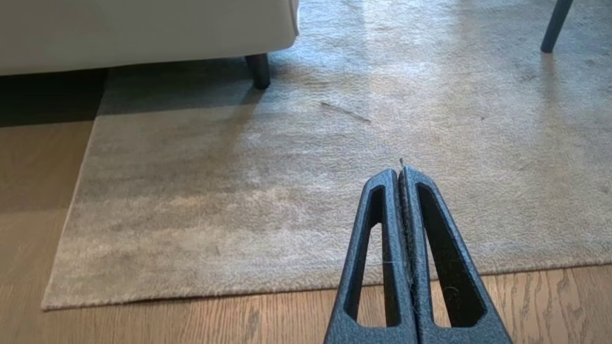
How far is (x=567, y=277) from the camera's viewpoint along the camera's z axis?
0.660 meters

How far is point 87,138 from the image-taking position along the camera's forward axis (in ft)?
3.154

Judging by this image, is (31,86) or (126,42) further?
(31,86)

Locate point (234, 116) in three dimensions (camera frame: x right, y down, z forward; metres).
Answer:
(-0.135, -0.108, 0.936)

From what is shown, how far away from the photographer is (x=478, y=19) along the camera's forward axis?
40.08 inches

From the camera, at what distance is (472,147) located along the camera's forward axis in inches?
32.25

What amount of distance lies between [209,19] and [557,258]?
675 millimetres

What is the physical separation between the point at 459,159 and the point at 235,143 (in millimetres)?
420

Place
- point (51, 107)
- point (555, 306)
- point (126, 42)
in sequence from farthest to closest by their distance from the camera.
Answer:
point (51, 107) → point (126, 42) → point (555, 306)

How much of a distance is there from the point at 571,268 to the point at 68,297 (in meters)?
0.803

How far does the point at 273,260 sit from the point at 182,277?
14.6cm

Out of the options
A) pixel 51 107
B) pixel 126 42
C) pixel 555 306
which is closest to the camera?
pixel 555 306

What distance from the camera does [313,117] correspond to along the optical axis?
0.909 meters

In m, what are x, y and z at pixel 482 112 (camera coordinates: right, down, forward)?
(0.344, -0.115, 0.863)

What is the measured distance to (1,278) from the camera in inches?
31.87

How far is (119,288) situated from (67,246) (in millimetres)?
135

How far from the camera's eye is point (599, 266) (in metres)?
0.661

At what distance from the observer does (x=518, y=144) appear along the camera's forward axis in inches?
31.89

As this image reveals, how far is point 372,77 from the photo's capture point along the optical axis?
951mm

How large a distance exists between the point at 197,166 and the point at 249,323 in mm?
318

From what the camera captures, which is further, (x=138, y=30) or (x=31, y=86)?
(x=31, y=86)

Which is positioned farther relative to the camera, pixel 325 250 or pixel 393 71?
pixel 393 71

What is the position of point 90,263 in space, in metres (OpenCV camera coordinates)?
(-0.351, 0.153, 0.793)
